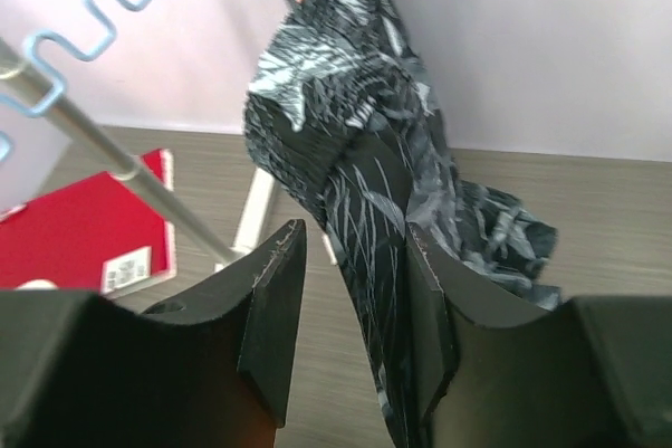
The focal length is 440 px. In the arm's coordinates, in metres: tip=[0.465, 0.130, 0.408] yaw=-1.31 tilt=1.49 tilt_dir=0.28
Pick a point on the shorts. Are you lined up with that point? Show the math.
Shorts: at (357, 159)
Going straight down, the gripper lands at: (350, 232)
Offset right in the picture ≈ 0.010 m
Offset up in the picture ≈ 0.003 m
Picture right, in the arm's axes = (cos(yaw), sin(yaw)) = (cos(-1.31), sin(-1.31)) = (0.258, -0.966)
Picture up, in the arm's axes = (-sin(yaw), cos(yaw)) = (0.966, 0.258)
Move = offset right × picture right + offset up × picture up = 0.010 × (0.258, -0.966) + 0.003 × (0.966, 0.258) = (0.005, -0.009) m
Goal = tip + move = (0.465, 0.130) + (0.005, -0.009) = (0.470, 0.121) m
Distance to move = √(0.005² + (-0.009)²) = 0.010 m
Lined up (within 0.02 m)? 0.010 < 0.02, so yes
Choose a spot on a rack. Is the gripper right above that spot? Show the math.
Rack: at (113, 151)
Going straight down, the gripper lands at: (350, 232)
Offset right in the picture ≈ -0.225 m
Offset up in the picture ≈ 0.149 m
Picture right, in the arm's axes = (cos(yaw), sin(yaw)) = (cos(-1.31), sin(-1.31)) = (0.258, -0.966)
Picture up, in the arm's axes = (-sin(yaw), cos(yaw)) = (0.966, 0.258)
Move = offset right × picture right + offset up × picture up = -0.225 × (0.258, -0.966) + 0.149 × (0.966, 0.258) = (0.086, 0.256) m
Goal = tip + move = (0.465, 0.130) + (0.086, 0.256) = (0.551, 0.386) m
Distance to move = √(0.086² + 0.256²) = 0.270 m
Lined up (within 0.02 m)? 0.270 ≥ 0.02, so no
